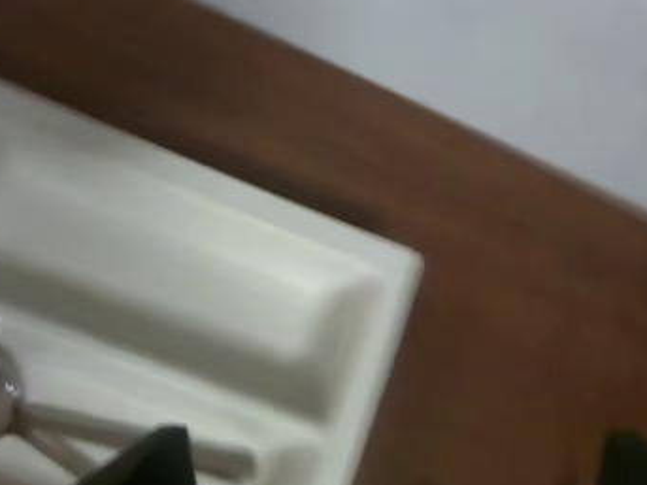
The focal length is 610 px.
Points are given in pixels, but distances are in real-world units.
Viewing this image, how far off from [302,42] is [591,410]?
1.116ft

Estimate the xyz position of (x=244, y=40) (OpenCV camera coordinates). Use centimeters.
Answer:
(-5.9, -15.4, 47.3)

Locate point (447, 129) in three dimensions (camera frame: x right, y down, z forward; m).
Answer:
(0.099, -0.089, 0.473)

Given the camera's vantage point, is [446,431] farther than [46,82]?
No

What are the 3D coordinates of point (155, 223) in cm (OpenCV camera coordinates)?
(-10.3, -1.2, 39.4)

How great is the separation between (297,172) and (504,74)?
16.1 centimetres

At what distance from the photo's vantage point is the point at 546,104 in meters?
0.423

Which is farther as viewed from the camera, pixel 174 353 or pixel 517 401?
pixel 517 401

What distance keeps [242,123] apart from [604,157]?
0.271 meters

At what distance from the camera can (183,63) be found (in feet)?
1.499

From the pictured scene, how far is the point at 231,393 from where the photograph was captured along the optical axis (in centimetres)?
33.1

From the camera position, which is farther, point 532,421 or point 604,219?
point 604,219

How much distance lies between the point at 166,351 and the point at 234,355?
0.127 ft

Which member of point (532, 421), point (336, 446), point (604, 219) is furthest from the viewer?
point (604, 219)

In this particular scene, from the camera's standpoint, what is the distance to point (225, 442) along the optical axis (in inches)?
14.02

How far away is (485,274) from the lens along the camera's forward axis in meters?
0.429

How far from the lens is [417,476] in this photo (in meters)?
0.369

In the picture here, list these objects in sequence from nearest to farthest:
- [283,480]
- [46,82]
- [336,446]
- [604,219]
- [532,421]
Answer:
[336,446]
[283,480]
[532,421]
[46,82]
[604,219]

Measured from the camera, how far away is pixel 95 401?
355 mm

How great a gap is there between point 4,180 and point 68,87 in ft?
0.291

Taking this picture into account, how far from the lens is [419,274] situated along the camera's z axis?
42.1cm

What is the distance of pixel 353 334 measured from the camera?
1.163 ft

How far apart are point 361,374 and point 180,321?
0.117m
